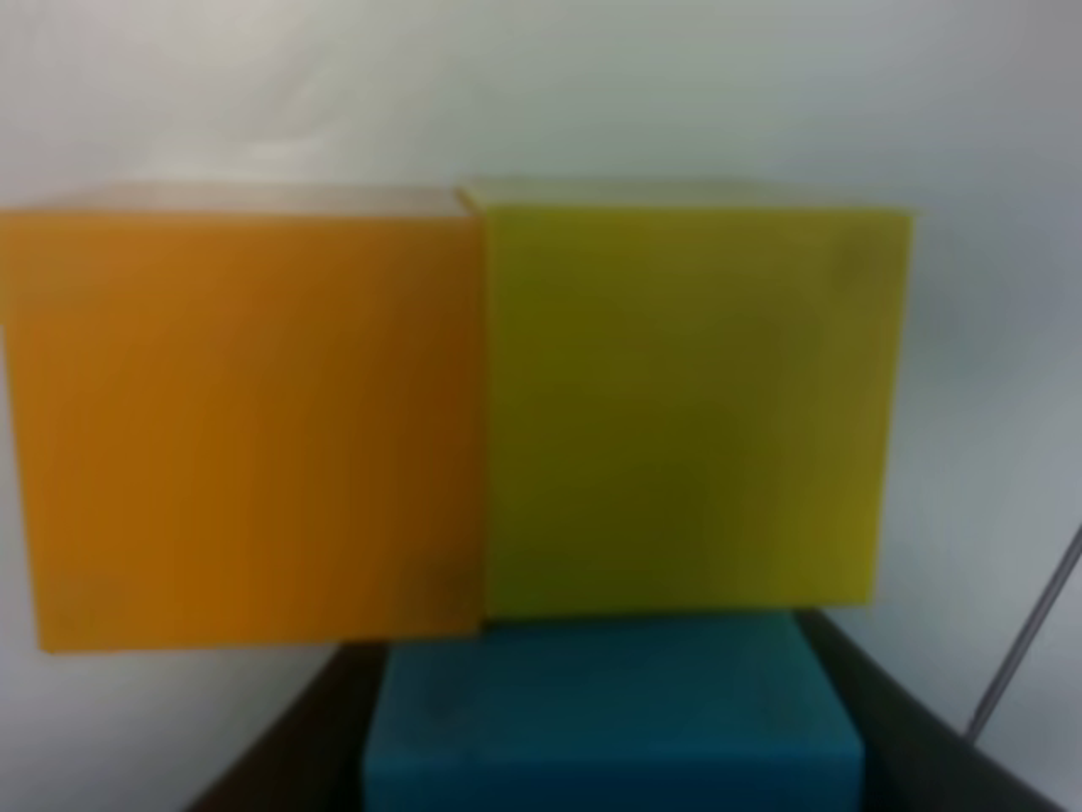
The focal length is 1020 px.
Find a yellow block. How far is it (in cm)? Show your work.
Location: (694, 337)
Endpoints: (491, 399), (890, 399)
Size in pixels = 890 - 491 = 399 px
Real size ~ 3.9 cm
Depth = focal length * real size / size in pixels = 1020 * 3.9 / 399 = 10.0 cm
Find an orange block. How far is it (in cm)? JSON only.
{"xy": [245, 364], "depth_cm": 9.0}
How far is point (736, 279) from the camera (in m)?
0.094
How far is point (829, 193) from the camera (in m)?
0.128
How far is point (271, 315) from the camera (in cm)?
8.9
